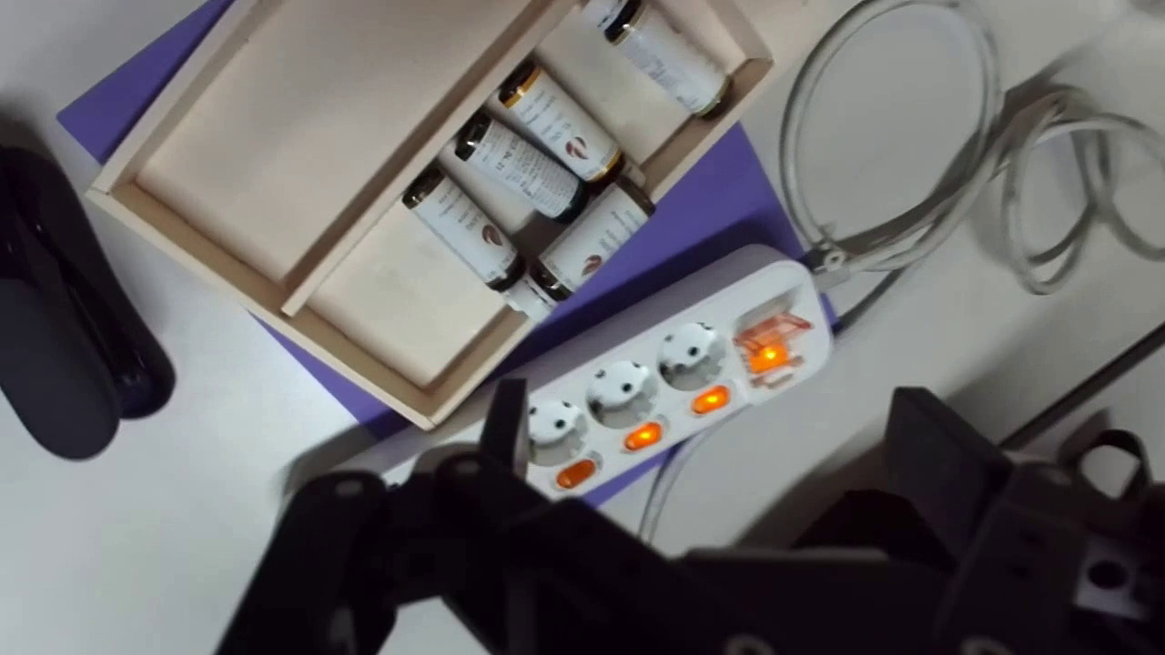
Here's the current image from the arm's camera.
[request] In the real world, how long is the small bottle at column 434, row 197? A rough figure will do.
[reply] 7 cm
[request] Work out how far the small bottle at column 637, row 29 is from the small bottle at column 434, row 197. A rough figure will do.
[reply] 12 cm
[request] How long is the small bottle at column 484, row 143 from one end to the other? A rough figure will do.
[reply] 7 cm
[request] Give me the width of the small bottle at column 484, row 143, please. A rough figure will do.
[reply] 2 cm
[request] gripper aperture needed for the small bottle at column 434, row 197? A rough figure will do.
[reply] 2 cm
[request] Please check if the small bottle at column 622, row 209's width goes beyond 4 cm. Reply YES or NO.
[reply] NO
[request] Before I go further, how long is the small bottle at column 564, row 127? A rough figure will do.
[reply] 7 cm
